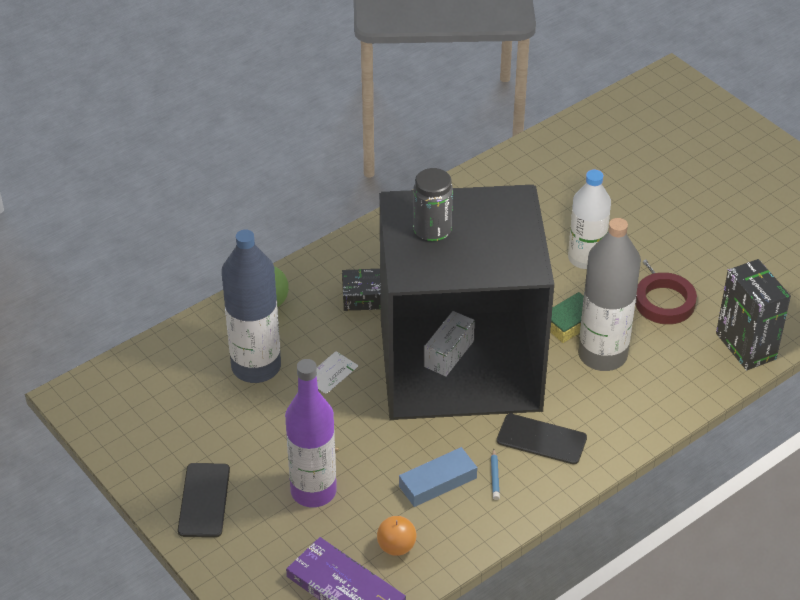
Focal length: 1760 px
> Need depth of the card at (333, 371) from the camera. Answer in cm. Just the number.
307
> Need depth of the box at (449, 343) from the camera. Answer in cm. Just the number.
303
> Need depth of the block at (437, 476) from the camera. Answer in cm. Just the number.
287
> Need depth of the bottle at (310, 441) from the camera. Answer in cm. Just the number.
274
